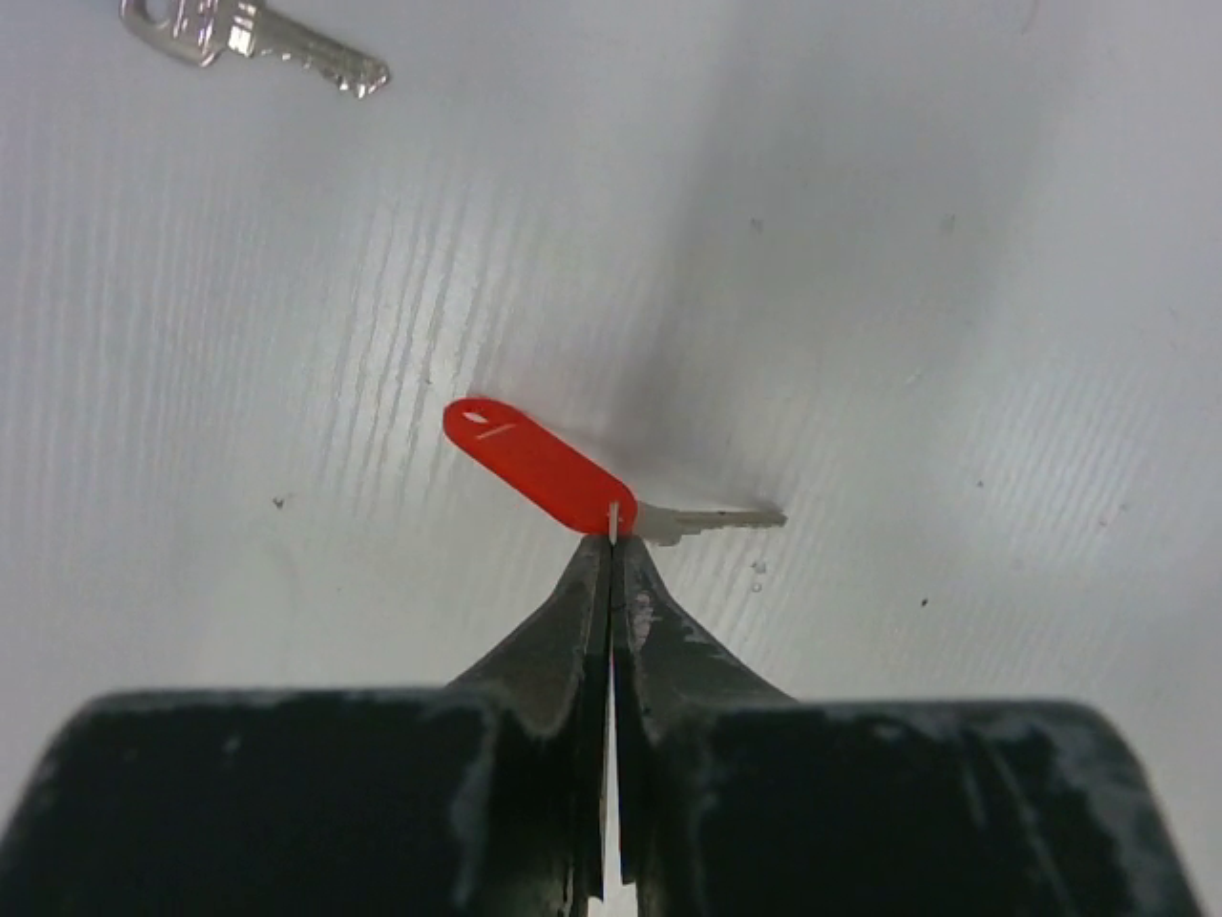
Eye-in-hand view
**Question:** To reach the red key tag at (531, 459) starting at the silver key at (197, 29), which would be the wrong way to move in the image, right or left? Answer in JSON.
**Answer:** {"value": "left"}

**Question:** A tight bounding box around the red key tag at (531, 459) must grow to also include the silver key at (197, 29). Which side edge has to be pushed outward, the left or right one? Answer in JSON.
**Answer:** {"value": "left"}

**Question:** After turning the picture upside down, would the silver key at (197, 29) end up nearer the top edge than the red key tag at (531, 459)? Answer in JSON.
**Answer:** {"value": "no"}

